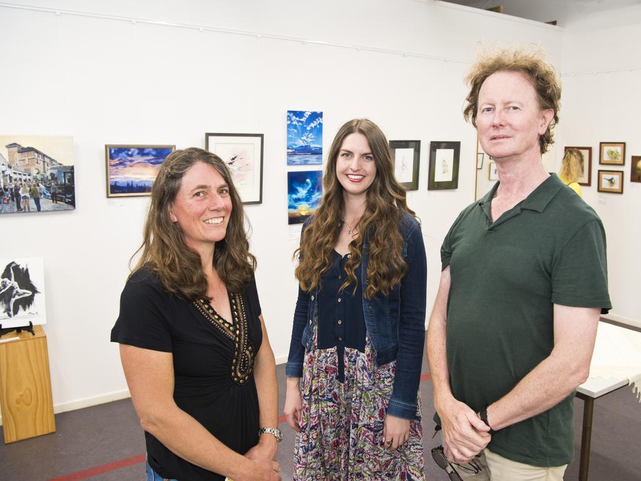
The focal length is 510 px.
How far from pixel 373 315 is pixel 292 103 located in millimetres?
3052

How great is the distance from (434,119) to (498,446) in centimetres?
444

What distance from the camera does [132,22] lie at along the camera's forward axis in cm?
381

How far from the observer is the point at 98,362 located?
4070 millimetres

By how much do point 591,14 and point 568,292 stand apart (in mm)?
6110

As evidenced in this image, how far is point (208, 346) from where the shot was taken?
62.6 inches

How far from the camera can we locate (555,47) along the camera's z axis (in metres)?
6.53

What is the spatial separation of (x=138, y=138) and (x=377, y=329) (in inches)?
110

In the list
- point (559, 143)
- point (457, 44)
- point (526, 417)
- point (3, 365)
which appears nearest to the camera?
point (526, 417)

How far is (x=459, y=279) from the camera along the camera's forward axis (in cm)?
183

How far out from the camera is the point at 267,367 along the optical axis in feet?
6.27

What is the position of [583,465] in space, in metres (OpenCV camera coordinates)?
(1.44, 1.23, 2.77)

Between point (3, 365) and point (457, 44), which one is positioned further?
point (457, 44)

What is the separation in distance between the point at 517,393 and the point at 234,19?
377 cm

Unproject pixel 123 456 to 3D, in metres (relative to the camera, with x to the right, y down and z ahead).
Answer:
(-1.31, 1.43, 3.36)

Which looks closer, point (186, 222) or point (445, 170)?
point (186, 222)

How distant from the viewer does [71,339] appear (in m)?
3.95

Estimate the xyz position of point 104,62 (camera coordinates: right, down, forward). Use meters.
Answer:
(-1.61, -1.32, 3.76)

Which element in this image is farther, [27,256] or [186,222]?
[27,256]

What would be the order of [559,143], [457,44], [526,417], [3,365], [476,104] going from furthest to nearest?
[559,143]
[457,44]
[3,365]
[476,104]
[526,417]

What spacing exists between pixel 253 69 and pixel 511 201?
321 cm

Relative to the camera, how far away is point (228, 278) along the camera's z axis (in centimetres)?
178

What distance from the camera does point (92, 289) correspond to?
13.0ft
